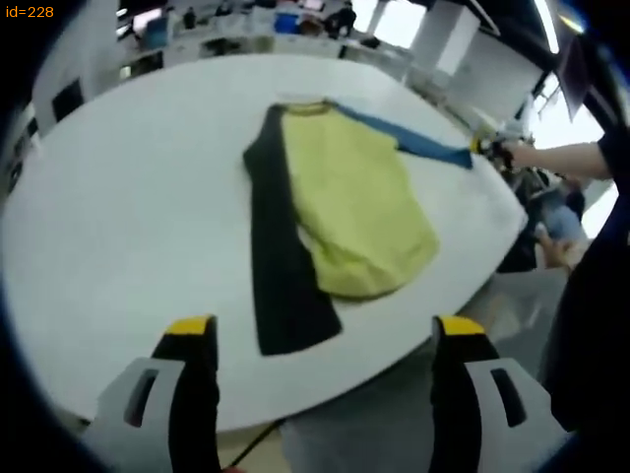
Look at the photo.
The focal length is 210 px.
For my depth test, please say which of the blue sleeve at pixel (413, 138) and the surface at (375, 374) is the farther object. blue sleeve at pixel (413, 138)
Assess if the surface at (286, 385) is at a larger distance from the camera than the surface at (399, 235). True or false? False
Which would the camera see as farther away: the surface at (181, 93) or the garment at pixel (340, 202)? surface at (181, 93)
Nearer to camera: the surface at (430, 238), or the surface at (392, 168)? surface at (430, 238)
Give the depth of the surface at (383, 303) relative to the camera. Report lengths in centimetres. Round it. 23
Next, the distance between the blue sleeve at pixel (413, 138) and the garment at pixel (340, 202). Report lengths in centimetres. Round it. 36
